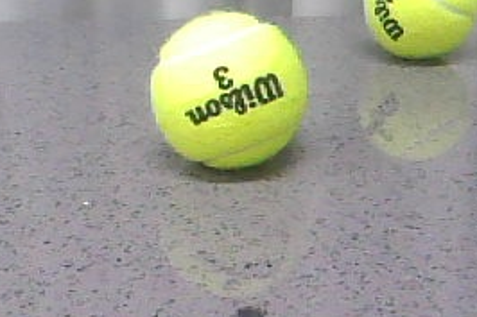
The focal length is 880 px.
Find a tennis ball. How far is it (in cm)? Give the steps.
Position in the image: (232, 79)
Opposite edges: (156, 66), (303, 114)
Span in the image = √((303 − 156)² + (114 − 66)²) = 155 px
Actual span ≈ 6.2 cm
Distance = focal length × actual span ÷ span in the image = 880 × 6.2 ÷ 155 = 35.2 cm
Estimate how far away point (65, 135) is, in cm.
42.0
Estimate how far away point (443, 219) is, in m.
0.335
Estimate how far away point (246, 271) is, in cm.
30.1
